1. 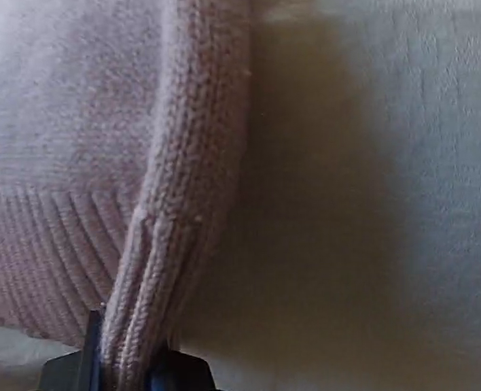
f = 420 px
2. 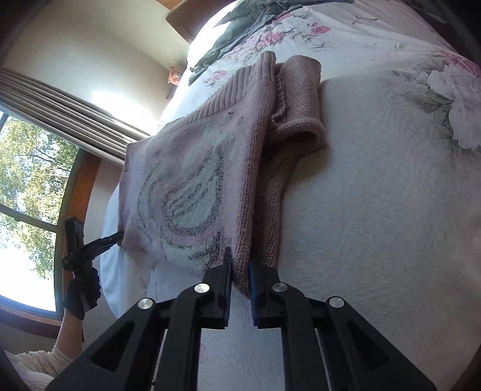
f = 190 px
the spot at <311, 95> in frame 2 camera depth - 5.0 in
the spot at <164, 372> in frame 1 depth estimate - 3.5 in
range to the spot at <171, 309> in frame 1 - 3.6 in
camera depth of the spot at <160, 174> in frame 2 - 8.6 in
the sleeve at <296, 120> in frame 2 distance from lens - 4.6 in
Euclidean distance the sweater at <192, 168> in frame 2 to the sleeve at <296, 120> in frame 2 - 4.5 in
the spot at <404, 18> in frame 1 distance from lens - 3.0 in
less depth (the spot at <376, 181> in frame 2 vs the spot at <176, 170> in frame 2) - The spot at <376, 181> in frame 2
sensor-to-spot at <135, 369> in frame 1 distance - 3.5 in
